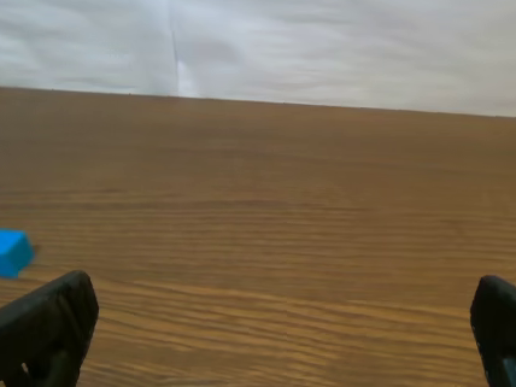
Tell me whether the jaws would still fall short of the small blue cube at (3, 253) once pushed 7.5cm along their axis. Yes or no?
Yes.
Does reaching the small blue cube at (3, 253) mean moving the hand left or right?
Left.
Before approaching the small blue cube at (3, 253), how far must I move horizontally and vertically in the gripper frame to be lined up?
22.5cm left, then 13.0cm down.
